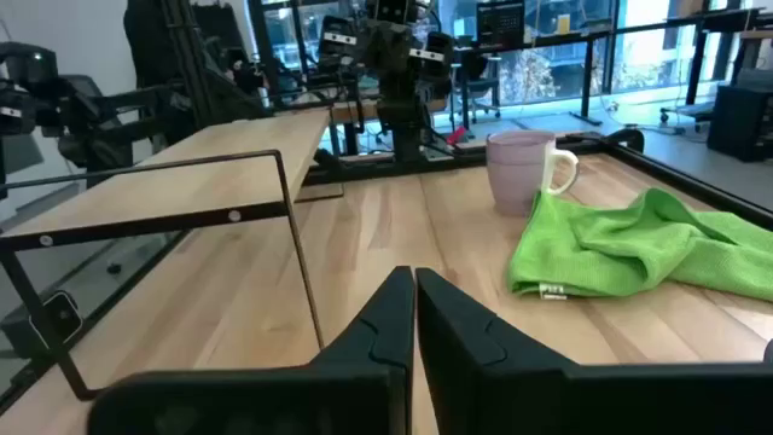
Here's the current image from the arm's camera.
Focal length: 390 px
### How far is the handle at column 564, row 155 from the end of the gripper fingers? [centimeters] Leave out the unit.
44.5

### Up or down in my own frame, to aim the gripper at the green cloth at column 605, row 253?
down

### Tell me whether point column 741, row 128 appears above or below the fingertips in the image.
above

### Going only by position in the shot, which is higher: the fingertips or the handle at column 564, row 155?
the handle at column 564, row 155

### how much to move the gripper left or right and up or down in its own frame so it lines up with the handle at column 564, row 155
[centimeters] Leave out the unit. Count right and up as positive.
21.2, -4.4

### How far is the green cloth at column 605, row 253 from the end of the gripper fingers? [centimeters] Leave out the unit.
34.5

